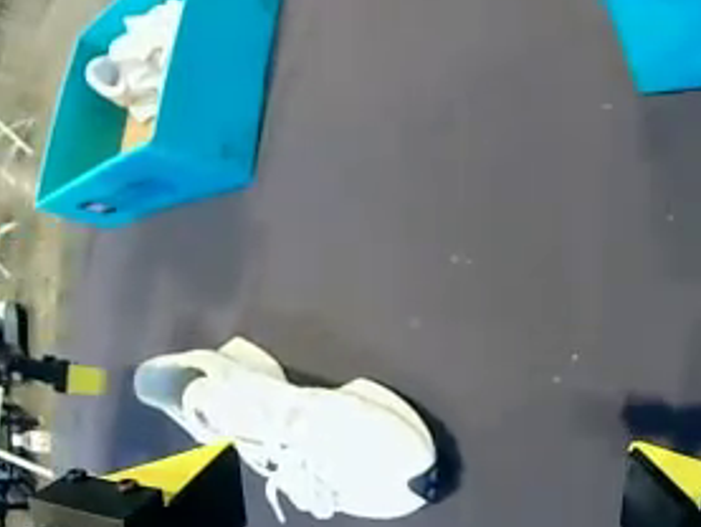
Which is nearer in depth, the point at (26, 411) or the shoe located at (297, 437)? The shoe located at (297, 437).
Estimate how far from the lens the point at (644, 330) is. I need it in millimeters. 316 mm.
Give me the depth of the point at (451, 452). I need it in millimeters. 390 mm.
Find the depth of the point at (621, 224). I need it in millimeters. 337 mm.
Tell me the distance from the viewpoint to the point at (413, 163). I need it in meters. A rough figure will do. 0.46 m.
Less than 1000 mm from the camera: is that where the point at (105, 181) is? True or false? True.
